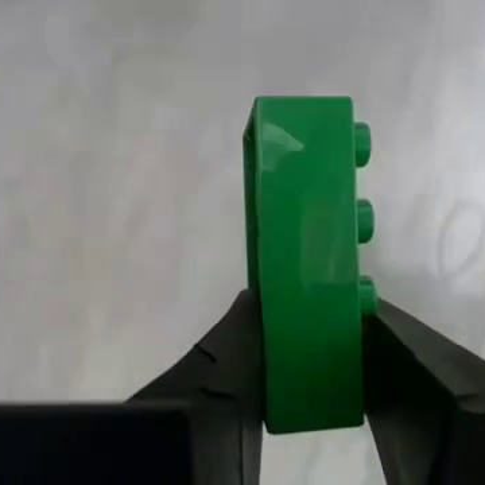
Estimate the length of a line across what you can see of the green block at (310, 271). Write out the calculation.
True span ≈ 6.5 cm
Endpoints: (305, 97), (316, 428)
Apparent span = √((316 − 305)² + (428 − 97)²) = 331 px
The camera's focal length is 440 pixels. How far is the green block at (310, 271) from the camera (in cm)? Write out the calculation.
Depth = focal length × true span / apparent span = 440 × 6.5 / 331 = 8.6 cm
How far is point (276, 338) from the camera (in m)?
0.085
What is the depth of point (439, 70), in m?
0.166
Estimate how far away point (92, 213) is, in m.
0.199
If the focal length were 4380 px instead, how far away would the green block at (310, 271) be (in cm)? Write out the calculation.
Depth = focal length × true span / apparent span = 4380 × 6.5 / 331 = 86.0 cm
